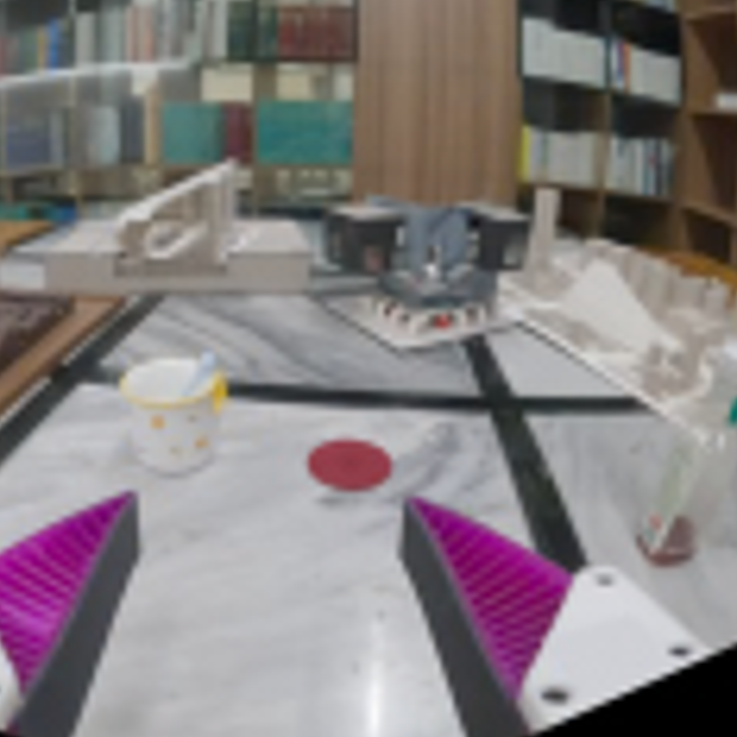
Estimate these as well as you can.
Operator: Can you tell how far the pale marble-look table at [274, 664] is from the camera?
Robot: 0.358 metres
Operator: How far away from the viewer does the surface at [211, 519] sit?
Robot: 0.492 metres
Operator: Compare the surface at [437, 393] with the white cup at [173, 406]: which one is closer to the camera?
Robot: The white cup at [173, 406]
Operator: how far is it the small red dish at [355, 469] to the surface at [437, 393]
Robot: 0.214 metres
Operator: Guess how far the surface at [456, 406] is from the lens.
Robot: 0.728 metres
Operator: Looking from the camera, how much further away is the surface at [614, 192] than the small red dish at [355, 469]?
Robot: 1.852 metres
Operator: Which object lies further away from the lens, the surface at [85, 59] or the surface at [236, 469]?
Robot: The surface at [85, 59]
